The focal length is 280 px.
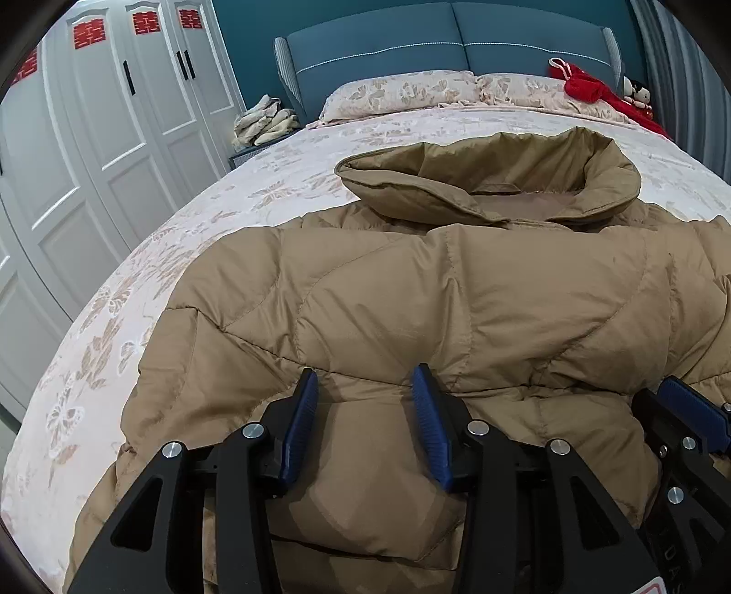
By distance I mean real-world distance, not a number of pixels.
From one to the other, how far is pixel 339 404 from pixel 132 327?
0.26 metres

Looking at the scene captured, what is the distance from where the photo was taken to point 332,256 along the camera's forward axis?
0.14 metres

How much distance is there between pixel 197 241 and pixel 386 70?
1.26 m

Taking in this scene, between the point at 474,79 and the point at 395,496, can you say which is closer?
the point at 395,496

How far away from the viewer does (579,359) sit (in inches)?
3.12

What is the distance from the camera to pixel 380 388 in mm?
114

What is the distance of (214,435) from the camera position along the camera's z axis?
0.299 feet

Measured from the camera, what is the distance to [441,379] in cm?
10.7

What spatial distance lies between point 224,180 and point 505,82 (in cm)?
104.7

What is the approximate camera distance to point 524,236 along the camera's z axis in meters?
0.10

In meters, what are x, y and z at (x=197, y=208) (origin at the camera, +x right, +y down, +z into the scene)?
(-0.348, -0.201, 0.476)

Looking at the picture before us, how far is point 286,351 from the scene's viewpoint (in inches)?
4.77

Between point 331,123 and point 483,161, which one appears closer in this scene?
point 483,161

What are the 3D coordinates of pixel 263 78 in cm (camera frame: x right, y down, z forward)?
(-65.6, -143.4, 125.2)

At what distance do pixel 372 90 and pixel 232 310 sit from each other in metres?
1.12

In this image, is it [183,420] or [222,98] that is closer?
[183,420]

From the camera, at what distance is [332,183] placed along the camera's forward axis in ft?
1.18

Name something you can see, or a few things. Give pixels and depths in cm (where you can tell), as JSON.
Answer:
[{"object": "bed", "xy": [229, 201], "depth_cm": 43.4}, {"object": "tan quilted puffer jacket", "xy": [457, 293], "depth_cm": 11.0}, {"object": "red cloth", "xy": [590, 87]}]
